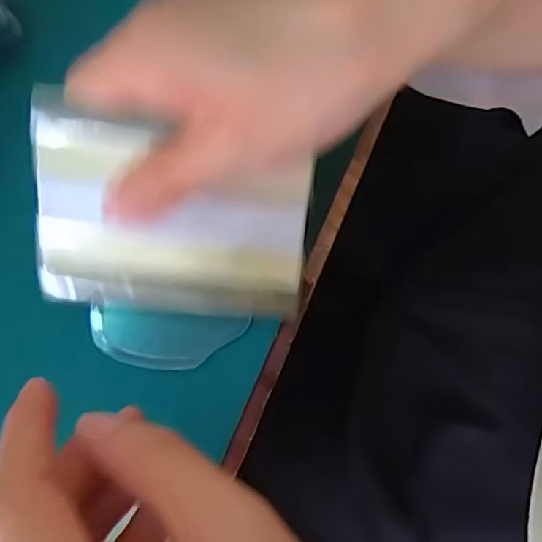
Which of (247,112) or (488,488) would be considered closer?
(247,112)

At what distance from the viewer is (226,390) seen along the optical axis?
9.05 inches

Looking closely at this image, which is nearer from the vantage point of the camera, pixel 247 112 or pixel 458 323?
pixel 247 112

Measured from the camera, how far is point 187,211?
201 mm

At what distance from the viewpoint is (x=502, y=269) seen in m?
0.331

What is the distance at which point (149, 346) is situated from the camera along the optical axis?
227mm

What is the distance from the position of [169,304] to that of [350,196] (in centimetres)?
9.6

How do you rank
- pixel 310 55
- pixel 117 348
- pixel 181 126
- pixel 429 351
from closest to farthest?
pixel 310 55
pixel 181 126
pixel 117 348
pixel 429 351

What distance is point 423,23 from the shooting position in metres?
0.162

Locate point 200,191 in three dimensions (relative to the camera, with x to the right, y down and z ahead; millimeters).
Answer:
(-25, -28, 196)

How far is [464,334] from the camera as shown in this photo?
0.327 meters

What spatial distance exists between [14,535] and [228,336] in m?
0.121

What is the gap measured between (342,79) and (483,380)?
0.713 feet

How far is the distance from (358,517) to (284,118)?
307 mm

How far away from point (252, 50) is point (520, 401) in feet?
0.799

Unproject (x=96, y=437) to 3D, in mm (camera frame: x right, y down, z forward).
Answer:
(-50, 48, 157)

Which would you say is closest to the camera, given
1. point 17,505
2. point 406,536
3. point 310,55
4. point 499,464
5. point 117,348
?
point 17,505

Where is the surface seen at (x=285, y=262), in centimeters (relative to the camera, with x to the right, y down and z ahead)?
(0.6, -0.3, 21.5)

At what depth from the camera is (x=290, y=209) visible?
203 mm

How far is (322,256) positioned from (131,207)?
9.0 centimetres

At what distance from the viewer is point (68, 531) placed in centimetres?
12.4

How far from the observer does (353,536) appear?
0.388m

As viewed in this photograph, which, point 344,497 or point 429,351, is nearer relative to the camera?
point 429,351
